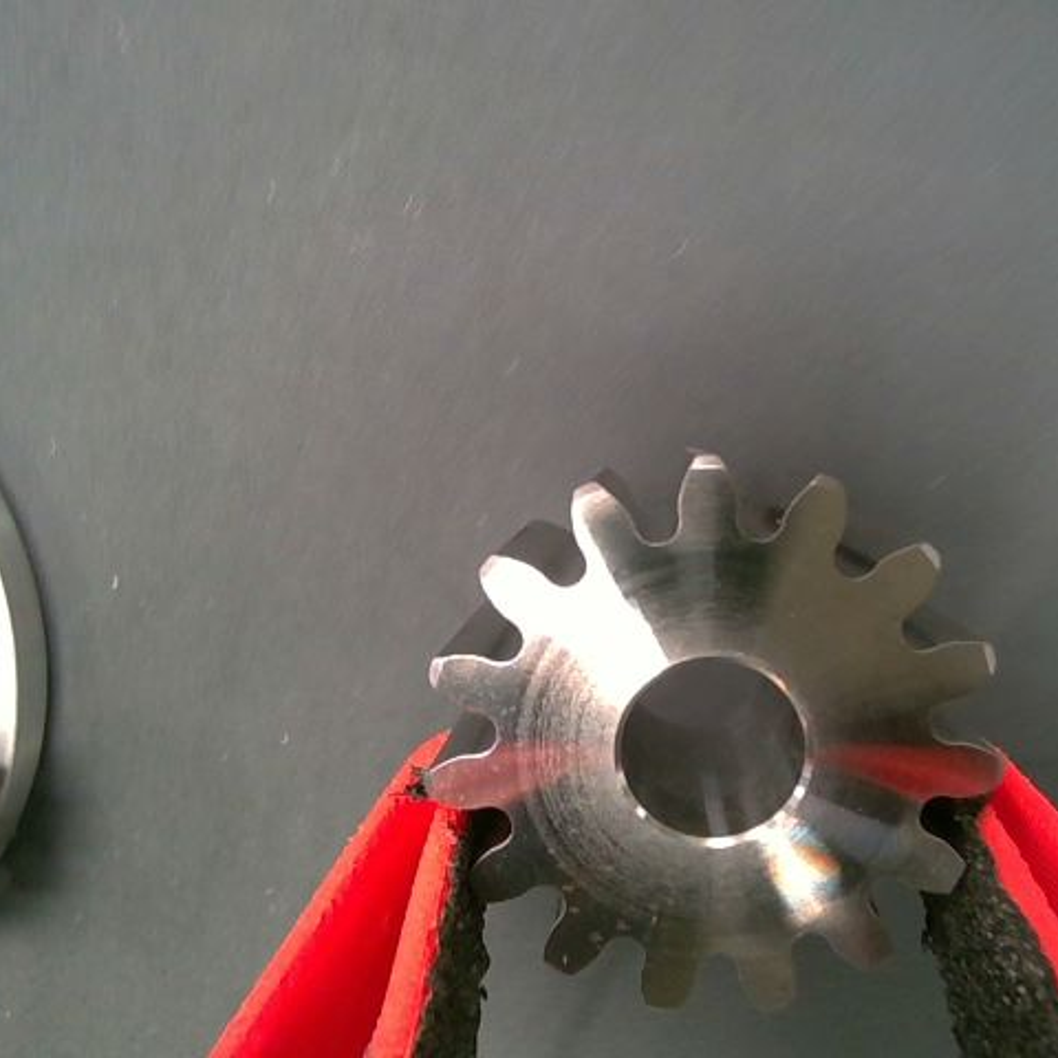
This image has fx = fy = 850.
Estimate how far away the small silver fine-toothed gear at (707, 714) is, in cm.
7.5
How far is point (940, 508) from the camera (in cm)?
14.8
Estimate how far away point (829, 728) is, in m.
0.072
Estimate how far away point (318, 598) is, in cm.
14.2
